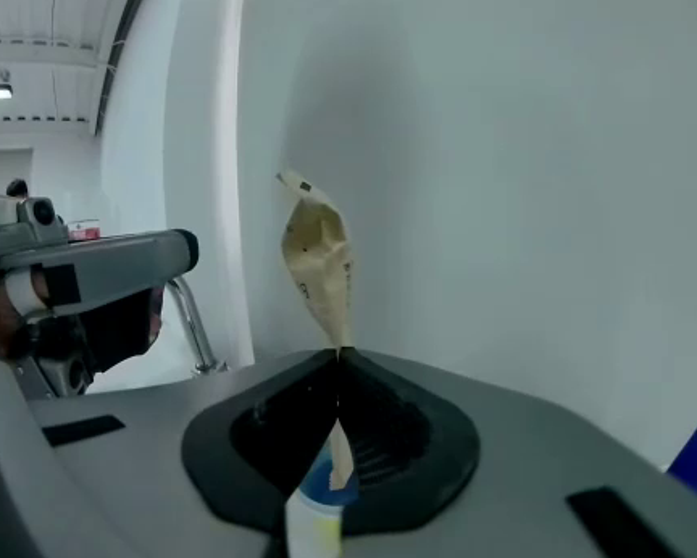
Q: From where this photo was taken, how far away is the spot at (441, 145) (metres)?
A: 0.265 metres
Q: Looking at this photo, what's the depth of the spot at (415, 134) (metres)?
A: 0.276 metres
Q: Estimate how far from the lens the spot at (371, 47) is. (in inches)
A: 10.2 inches
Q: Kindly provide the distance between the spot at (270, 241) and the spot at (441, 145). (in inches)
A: 14.0 inches
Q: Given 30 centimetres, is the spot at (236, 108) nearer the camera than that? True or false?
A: false
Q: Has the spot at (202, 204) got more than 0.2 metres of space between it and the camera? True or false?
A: true
